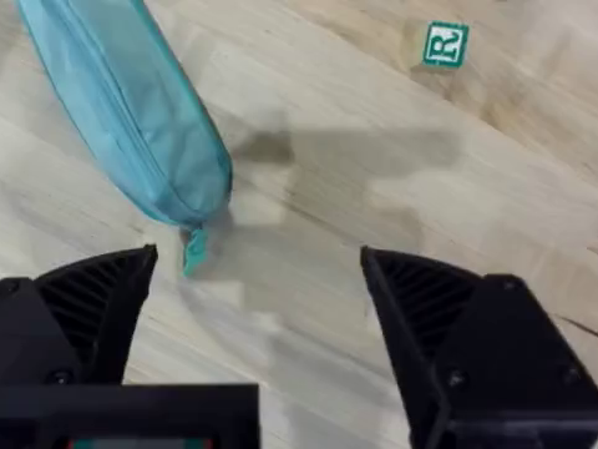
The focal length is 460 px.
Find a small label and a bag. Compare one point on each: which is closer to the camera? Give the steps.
Small label: at (449, 35), depth ≈ 32.4 cm
Bag: at (136, 110), depth ≈ 28.0 cm
Depths: 28.0 < 32.4
Closer to the camera: bag
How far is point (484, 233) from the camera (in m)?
0.376
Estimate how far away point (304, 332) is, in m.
0.392
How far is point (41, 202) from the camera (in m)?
0.374
